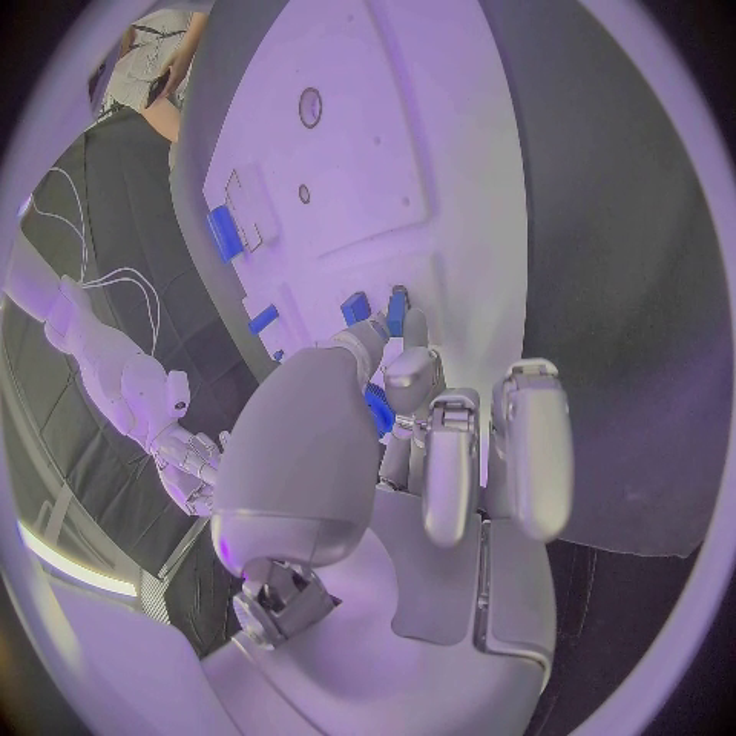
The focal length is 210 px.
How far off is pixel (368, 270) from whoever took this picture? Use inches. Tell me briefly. The camera is separated from pixel (368, 270) by 5.8 inches.
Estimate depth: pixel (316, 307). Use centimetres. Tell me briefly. From the lens, pixel (316, 307) is about 21.3 centimetres away.
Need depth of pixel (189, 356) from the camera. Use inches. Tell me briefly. Looking through the camera, pixel (189, 356) is about 37.3 inches away.
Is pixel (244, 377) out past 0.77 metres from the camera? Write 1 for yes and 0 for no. 1
